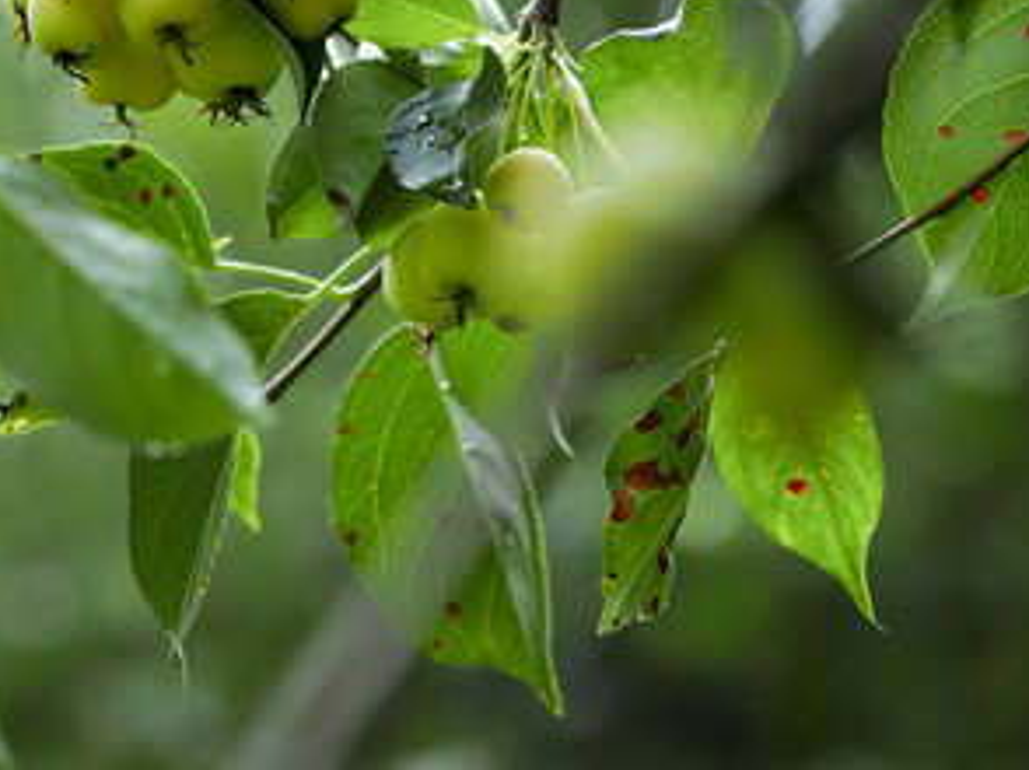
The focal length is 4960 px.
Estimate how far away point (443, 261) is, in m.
0.861
